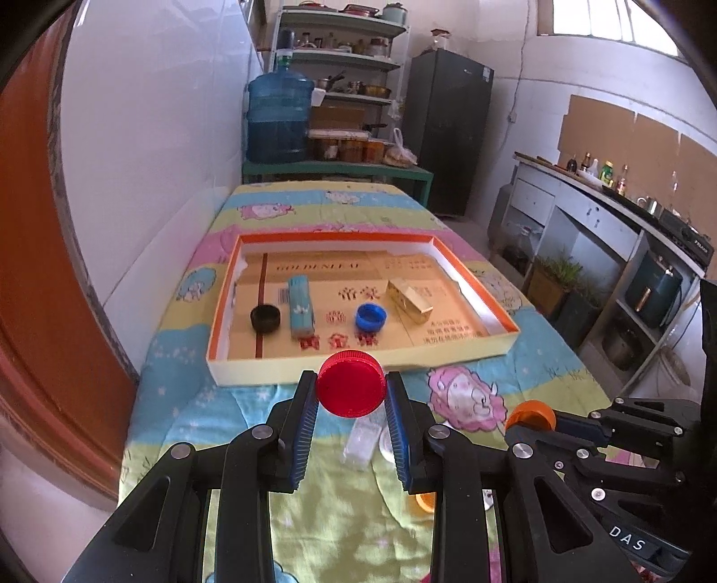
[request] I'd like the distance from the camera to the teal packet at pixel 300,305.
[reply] 0.275 meters
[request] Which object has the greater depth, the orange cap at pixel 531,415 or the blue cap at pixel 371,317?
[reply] The blue cap
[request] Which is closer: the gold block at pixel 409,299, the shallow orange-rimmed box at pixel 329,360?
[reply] The shallow orange-rimmed box
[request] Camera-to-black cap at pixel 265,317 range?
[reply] 0.258 meters
